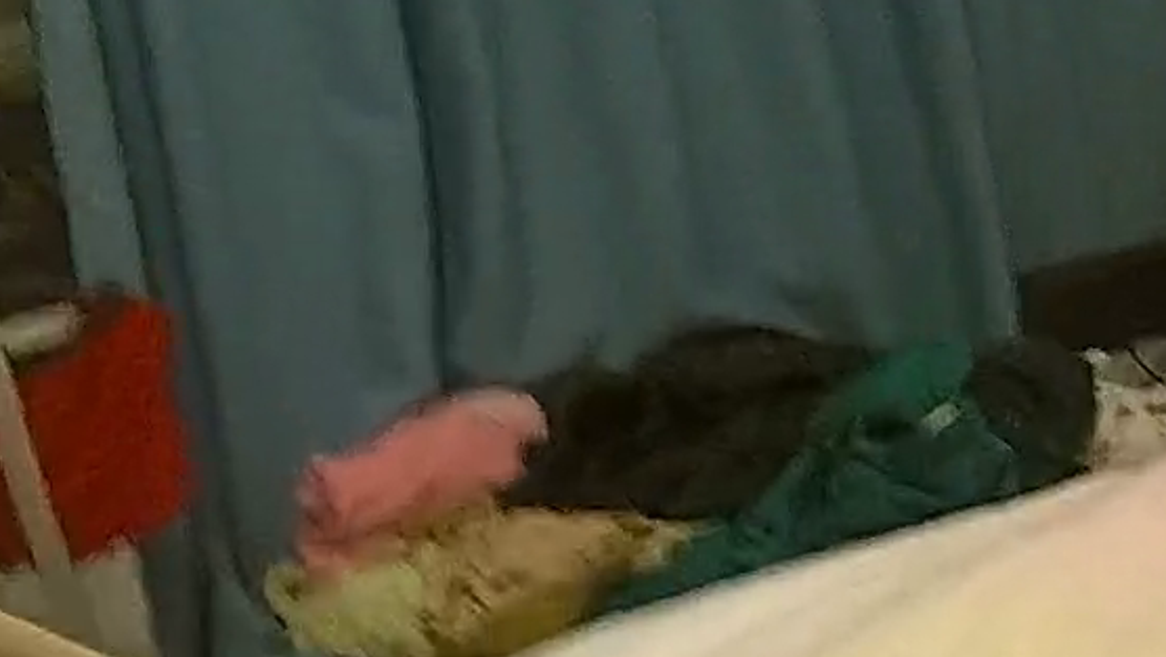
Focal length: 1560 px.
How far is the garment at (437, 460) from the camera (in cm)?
153.2
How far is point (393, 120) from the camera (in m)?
1.611
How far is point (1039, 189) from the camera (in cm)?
173.1
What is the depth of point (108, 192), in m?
1.577
